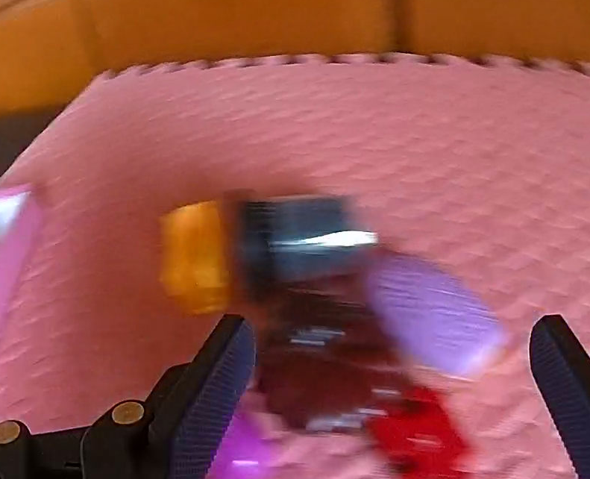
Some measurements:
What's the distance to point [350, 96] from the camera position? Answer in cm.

36.8 centimetres

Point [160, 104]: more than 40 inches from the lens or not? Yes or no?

no

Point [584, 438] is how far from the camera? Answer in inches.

2.7 inches

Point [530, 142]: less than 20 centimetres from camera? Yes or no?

no

